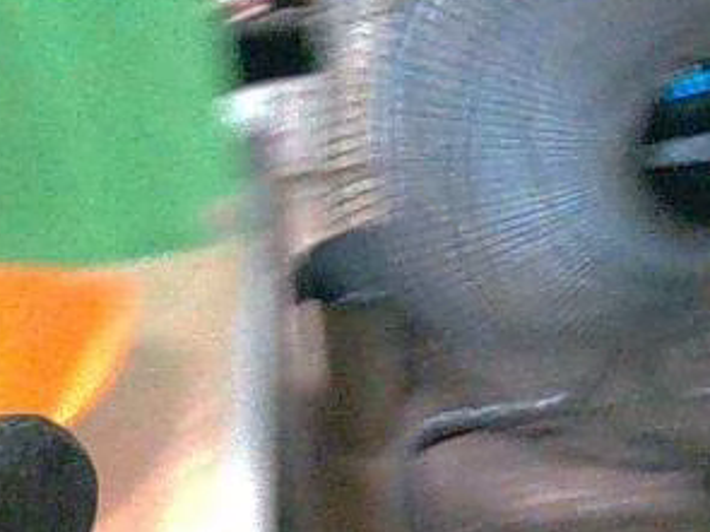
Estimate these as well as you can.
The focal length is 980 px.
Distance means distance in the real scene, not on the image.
line length the spot at column 13, row 480 to the spot at column 658, row 280	55.1 cm
nearer the camera, the spot at column 682, row 181 or the spot at column 13, row 480	the spot at column 13, row 480
the spot at column 682, row 181 to the spot at column 595, row 318 dist	10.8 cm
closer to camera (the spot at column 193, row 415 vs the spot at column 658, row 280)	the spot at column 193, row 415
the spot at column 595, row 318 depth from viewpoint	62.7 cm
the spot at column 494, row 268 camera depth	61.1 cm
camera-to-spot at column 470, row 87 distance	57.8 cm
